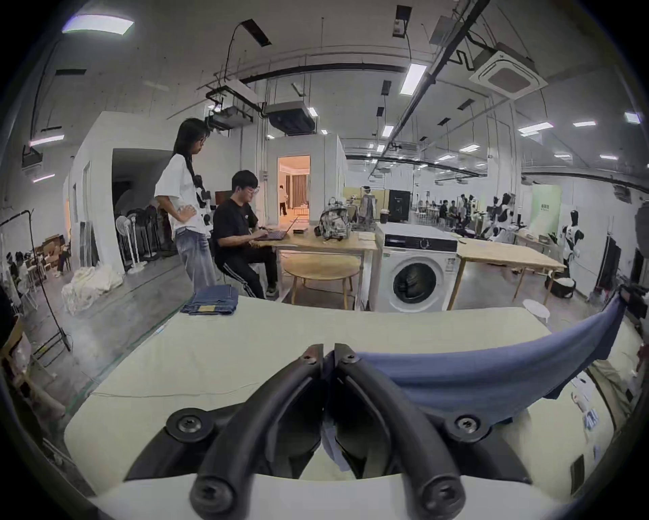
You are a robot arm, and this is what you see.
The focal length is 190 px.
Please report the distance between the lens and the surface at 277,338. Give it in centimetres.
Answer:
Depth: 69.1 cm.
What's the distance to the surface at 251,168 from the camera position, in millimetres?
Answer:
5271 mm.
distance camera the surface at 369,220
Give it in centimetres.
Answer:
559.1 cm from the camera.
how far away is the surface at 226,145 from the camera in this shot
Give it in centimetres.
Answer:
I'd say 478.2 cm.
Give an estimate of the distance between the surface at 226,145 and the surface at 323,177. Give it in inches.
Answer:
The distance is about 129.9 in.
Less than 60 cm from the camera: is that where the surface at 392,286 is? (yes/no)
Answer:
no
